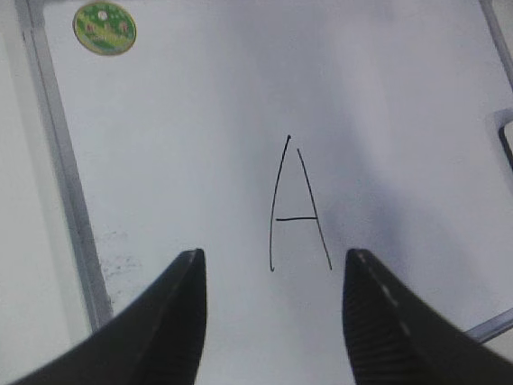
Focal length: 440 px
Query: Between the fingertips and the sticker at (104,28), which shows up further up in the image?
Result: the sticker at (104,28)
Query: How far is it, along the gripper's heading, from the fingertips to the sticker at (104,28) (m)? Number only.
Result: 0.336
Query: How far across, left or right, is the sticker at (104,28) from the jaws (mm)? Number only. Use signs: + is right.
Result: -158
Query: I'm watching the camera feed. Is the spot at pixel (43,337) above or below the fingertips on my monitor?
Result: below
